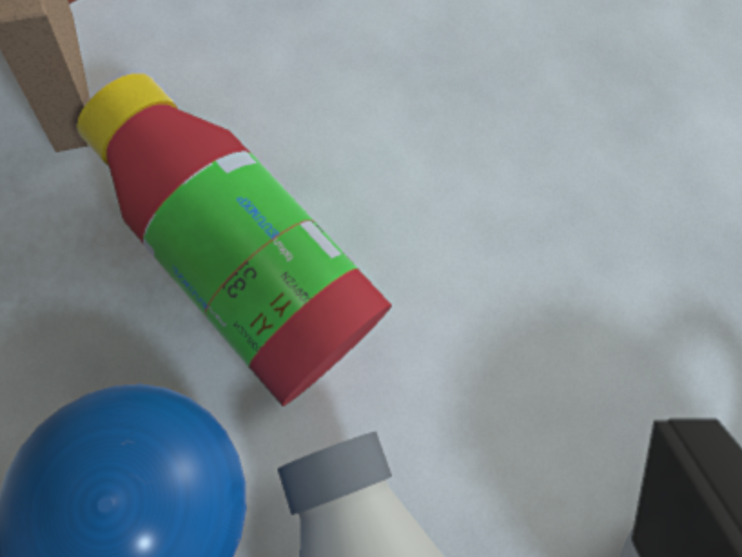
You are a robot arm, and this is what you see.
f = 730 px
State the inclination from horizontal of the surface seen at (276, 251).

About 5 degrees.

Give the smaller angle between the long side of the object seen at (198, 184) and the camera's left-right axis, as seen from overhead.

About 47 degrees.

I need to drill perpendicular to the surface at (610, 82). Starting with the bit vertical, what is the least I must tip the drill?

About 0 degrees.

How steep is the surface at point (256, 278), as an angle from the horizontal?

About 19 degrees.

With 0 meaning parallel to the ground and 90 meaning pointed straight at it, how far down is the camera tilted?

About 71 degrees.

